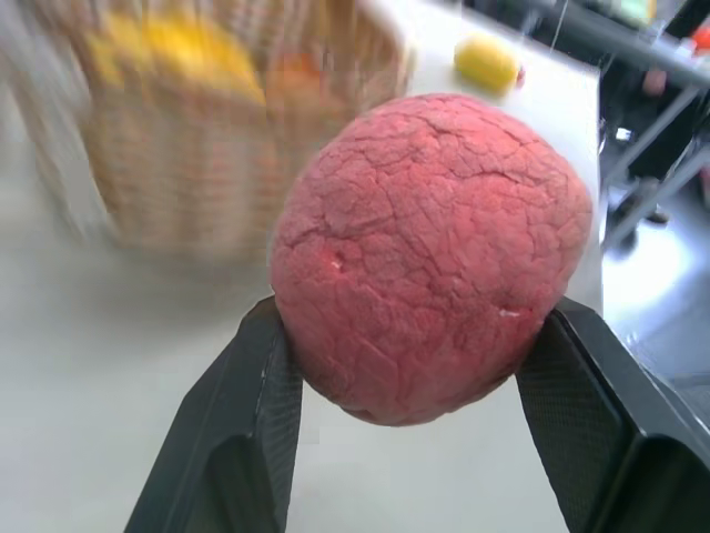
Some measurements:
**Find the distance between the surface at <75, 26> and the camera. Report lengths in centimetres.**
Roughly 14.9 centimetres

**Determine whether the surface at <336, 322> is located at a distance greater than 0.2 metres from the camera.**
No

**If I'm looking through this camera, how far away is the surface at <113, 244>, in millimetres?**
Roughly 221 millimetres

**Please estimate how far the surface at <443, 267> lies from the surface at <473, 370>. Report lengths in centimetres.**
Roughly 1.9 centimetres

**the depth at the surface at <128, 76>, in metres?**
Roughly 0.154 metres

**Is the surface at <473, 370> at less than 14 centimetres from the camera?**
Yes

